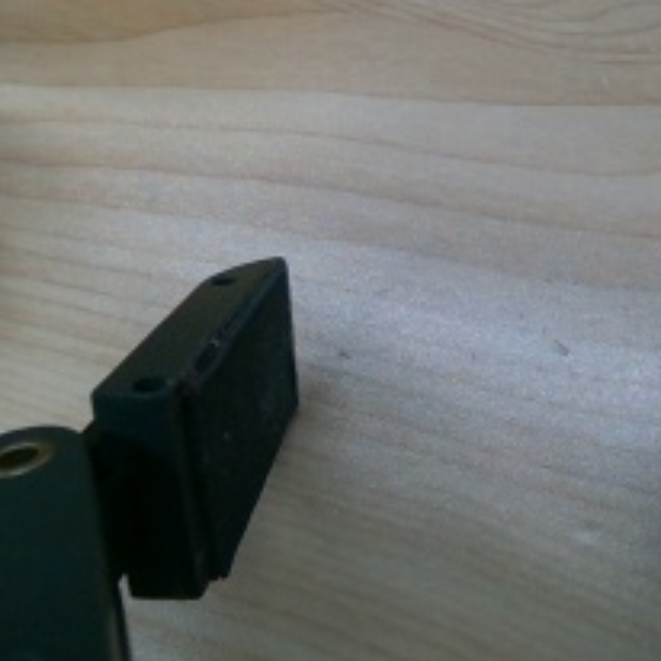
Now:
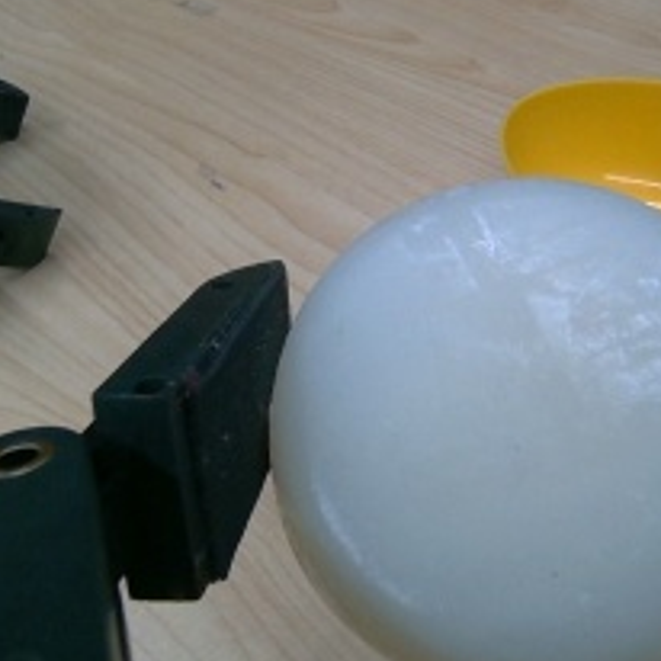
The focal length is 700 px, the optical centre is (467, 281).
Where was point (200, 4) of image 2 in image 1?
out of view
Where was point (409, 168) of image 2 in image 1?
out of view
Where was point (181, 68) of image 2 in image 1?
out of view
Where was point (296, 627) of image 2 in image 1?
out of view
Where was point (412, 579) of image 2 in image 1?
out of view
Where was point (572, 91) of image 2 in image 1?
out of view
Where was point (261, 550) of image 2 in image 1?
out of view
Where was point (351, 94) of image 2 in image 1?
out of view
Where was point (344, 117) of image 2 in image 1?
out of view
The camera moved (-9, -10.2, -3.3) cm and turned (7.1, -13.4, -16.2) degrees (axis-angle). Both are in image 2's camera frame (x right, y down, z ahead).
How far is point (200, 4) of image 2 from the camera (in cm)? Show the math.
Same point in image 1: out of view, so can't triangulate
Depth ≈ 34.8 cm
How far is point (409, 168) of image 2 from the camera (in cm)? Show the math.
Same point in image 1: out of view, so can't triangulate
Depth ≈ 27.0 cm
